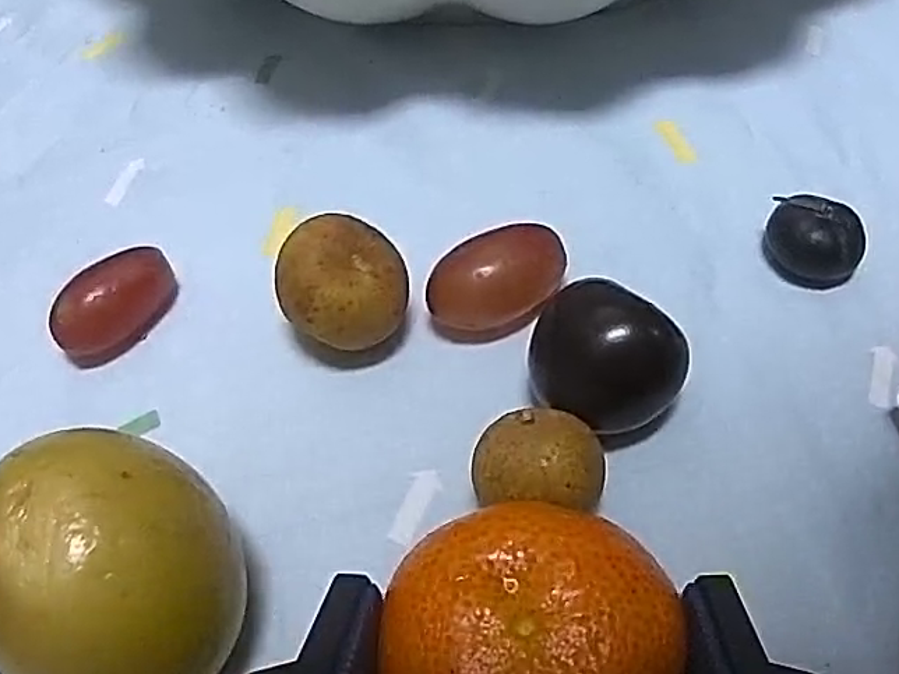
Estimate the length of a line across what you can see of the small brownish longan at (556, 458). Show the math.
Real size ≈ 2.2 cm
Edge pixels: (472, 456), (605, 460)
Apparent size = √((605 - 472)² + (460 - 456)²) = 133 px
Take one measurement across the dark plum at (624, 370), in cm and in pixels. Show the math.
Real size ≈ 2.8 cm
Edge pixels: (537, 318), (674, 401)
Apparent size = √((674 - 537)² + (401 - 318)²) = 160 px
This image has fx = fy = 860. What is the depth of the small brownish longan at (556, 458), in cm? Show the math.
Depth = focal length · real size / apparent size = 860 · 2.2 / 133 = 14.2 cm
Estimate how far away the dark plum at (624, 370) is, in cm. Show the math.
Depth = focal length · real size / apparent size = 860 · 2.8 / 160 = 15.1 cm
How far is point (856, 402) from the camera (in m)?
0.16
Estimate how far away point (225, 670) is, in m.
0.14
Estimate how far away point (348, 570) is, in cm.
14.6
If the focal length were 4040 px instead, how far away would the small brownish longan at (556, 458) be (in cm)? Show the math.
Depth = focal length · real size / apparent size = 4040 · 2.2 / 133 = 66.8 cm
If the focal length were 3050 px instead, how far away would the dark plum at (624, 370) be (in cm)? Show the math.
Depth = focal length · real size / apparent size = 3050 · 2.8 / 160 = 53.4 cm
